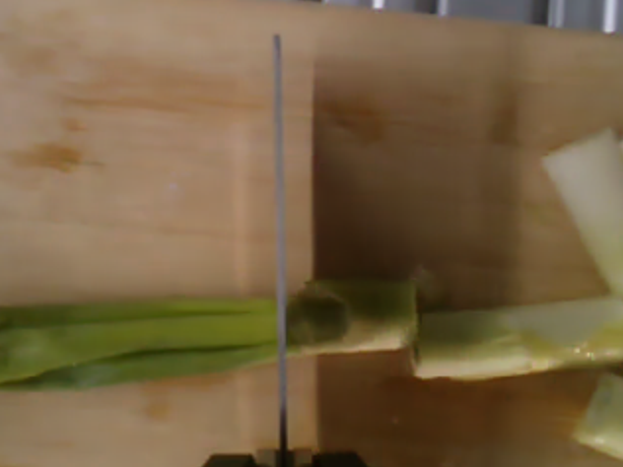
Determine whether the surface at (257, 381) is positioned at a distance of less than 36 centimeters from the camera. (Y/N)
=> Y
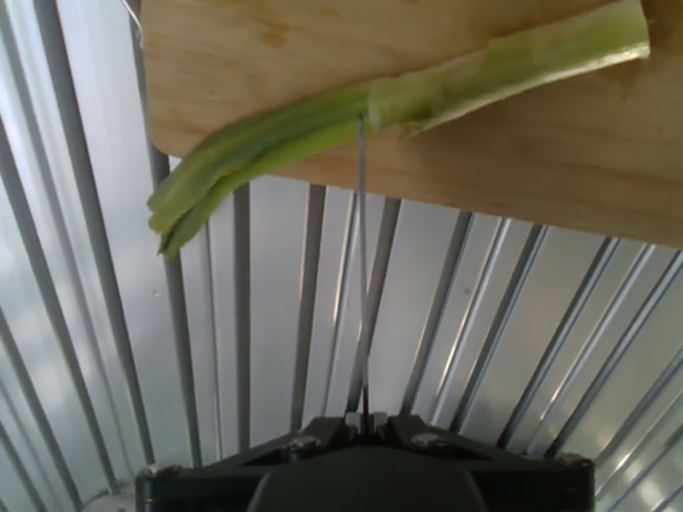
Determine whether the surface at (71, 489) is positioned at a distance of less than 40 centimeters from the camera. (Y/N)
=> N
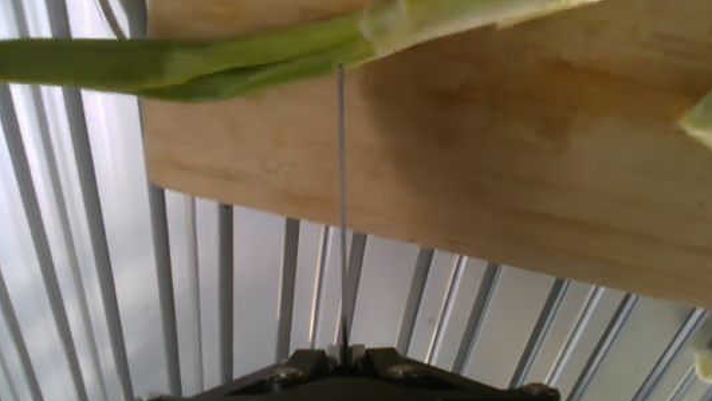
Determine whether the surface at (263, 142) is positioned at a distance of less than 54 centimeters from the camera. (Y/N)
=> Y
